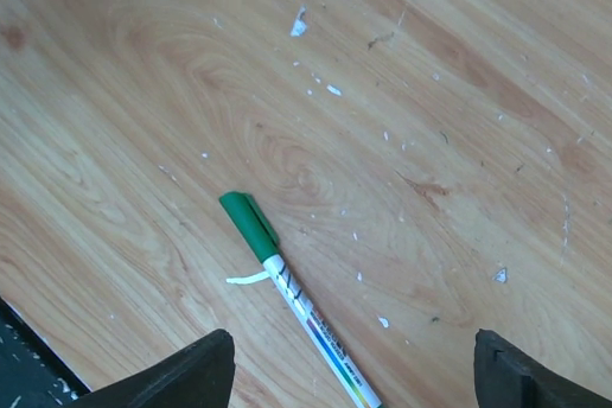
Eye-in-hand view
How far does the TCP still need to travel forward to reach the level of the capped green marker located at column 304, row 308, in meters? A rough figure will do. ~0.07 meters
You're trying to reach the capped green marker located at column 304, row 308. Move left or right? left
